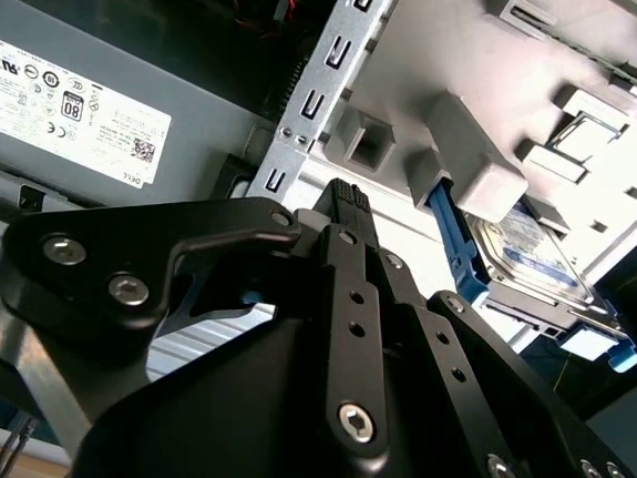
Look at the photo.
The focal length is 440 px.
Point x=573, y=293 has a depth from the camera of 27.0 centimeters.
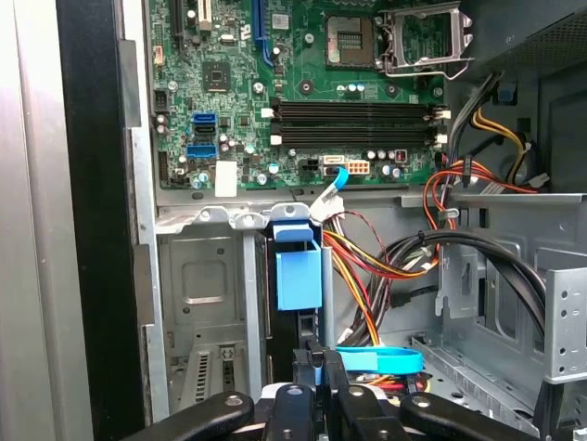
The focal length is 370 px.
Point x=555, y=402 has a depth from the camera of 20.7 centimeters.
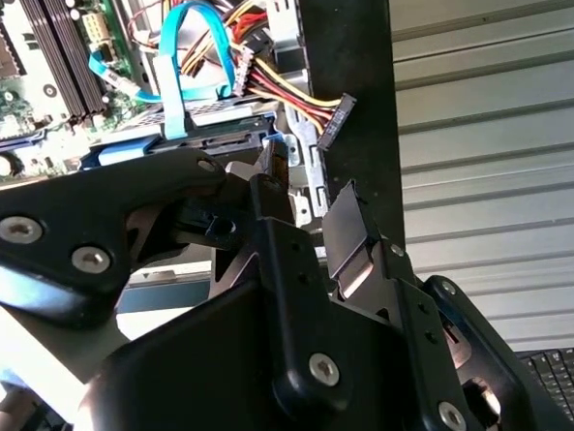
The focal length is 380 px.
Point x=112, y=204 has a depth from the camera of 8.0 centimeters.
